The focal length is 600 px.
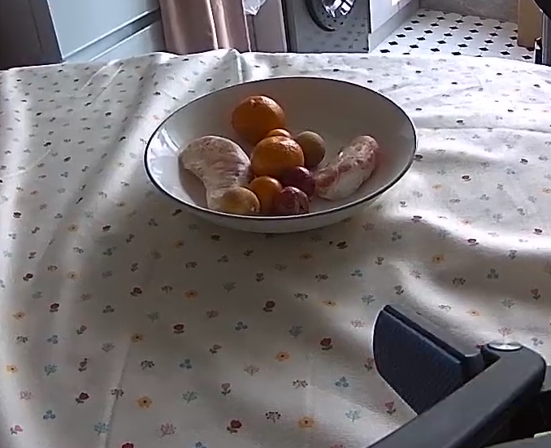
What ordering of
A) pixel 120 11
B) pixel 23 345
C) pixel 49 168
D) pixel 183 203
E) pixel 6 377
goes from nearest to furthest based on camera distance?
1. pixel 6 377
2. pixel 23 345
3. pixel 183 203
4. pixel 49 168
5. pixel 120 11

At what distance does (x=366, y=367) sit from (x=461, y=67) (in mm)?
402

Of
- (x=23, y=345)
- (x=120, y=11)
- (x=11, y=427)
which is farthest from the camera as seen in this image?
(x=120, y=11)

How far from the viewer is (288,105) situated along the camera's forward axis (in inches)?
20.76

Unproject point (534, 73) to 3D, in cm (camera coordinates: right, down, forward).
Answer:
(28.2, -15.1, 59.4)

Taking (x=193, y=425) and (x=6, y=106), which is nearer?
(x=193, y=425)

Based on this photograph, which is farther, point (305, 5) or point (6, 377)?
point (305, 5)

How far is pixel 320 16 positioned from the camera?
196.8cm

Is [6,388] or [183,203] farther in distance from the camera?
[183,203]

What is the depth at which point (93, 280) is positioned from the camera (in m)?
0.40

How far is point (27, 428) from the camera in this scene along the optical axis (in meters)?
0.30

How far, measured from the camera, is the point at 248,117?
0.49 metres

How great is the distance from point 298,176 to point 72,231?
17.4 centimetres

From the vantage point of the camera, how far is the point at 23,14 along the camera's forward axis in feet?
3.68

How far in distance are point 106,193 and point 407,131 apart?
0.800 feet

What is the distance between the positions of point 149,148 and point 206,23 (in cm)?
104.8

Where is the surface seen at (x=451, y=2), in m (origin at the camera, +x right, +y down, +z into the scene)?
(0.889, -1.045, 2.742)

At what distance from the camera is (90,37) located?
47.83 inches

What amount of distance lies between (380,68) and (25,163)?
37.8 cm

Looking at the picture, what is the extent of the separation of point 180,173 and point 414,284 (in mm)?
200

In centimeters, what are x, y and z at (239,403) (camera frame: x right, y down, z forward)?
(-1.7, 9.6, 31.5)

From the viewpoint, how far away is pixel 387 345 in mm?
132

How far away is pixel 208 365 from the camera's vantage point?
338 millimetres
